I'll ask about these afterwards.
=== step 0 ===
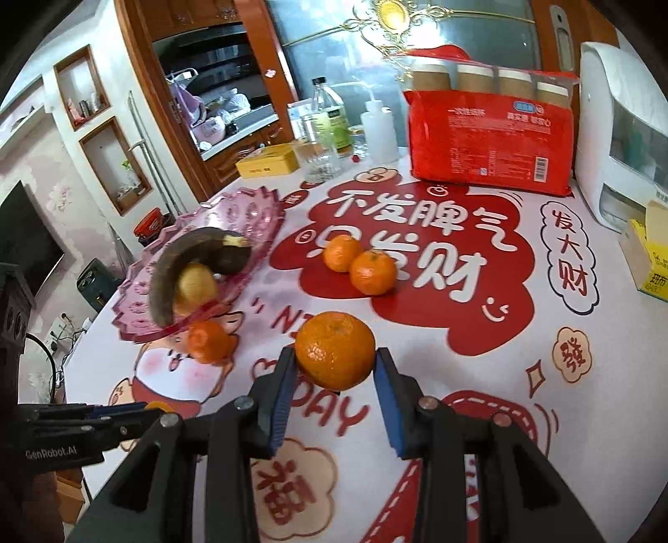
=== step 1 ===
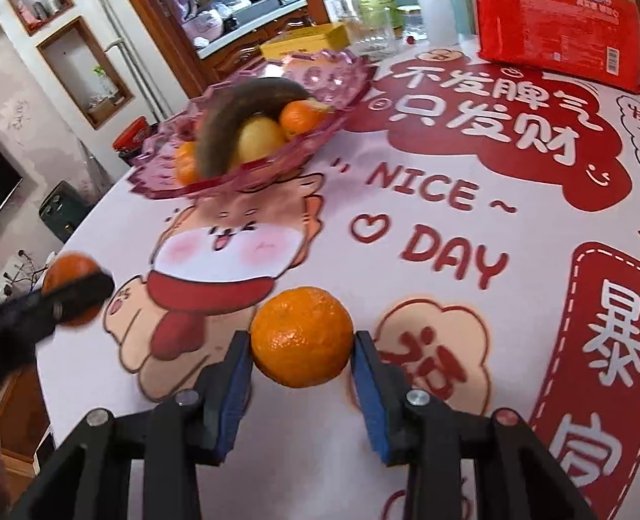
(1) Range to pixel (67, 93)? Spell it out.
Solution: Nine hundred sixty millimetres
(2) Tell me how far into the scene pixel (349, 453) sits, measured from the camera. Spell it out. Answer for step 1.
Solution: One hundred thirty-nine millimetres
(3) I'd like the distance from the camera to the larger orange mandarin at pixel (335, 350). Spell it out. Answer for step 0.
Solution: One hundred six millimetres
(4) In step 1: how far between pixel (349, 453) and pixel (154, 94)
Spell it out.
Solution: One thousand six hundred forty-four millimetres
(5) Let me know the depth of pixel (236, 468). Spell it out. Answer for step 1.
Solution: One hundred forty-eight millimetres
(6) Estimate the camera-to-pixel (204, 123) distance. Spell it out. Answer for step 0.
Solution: One thousand one hundred two millimetres
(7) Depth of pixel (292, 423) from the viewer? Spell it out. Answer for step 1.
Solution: One hundred fifty-eight millimetres
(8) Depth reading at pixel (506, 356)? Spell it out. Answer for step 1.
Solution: One hundred forty-two millimetres
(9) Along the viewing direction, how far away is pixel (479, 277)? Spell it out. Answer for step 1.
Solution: One hundred seventy-five millimetres
